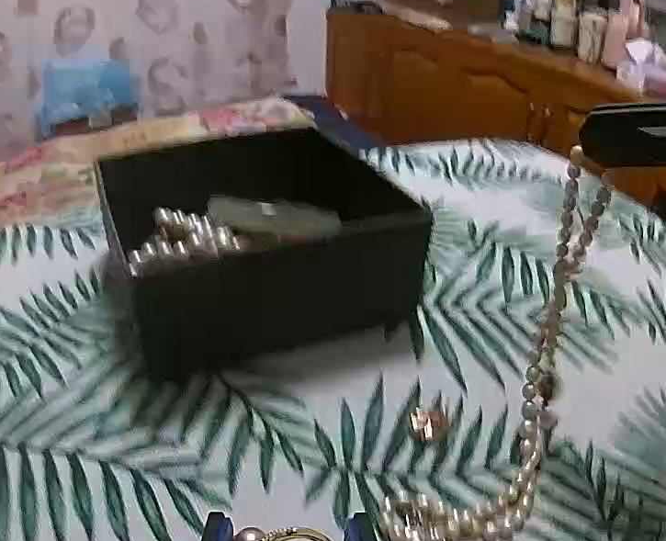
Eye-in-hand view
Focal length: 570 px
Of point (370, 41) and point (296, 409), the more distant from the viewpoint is point (370, 41).
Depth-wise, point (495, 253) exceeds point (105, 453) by 141 mm.
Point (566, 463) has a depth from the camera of 199 mm.
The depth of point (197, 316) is 208 mm.
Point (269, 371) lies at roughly 231 mm from the camera.
